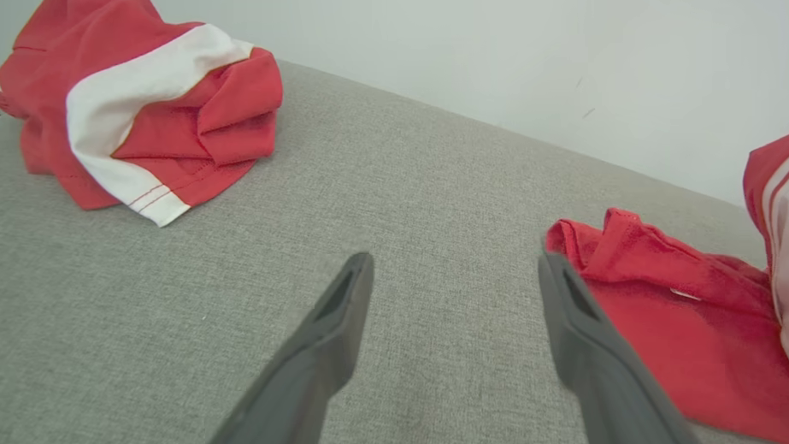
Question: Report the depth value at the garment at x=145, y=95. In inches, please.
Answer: 7.9 in

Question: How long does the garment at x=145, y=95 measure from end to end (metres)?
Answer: 0.158 m

